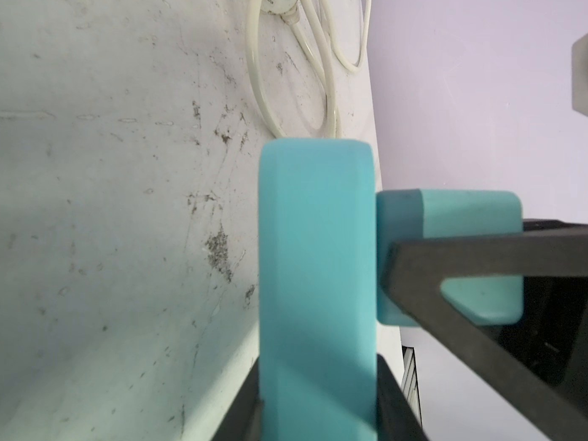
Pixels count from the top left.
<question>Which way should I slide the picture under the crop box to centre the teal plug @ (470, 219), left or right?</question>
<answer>Left</answer>
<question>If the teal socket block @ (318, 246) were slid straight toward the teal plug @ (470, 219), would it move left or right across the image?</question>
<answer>Right</answer>
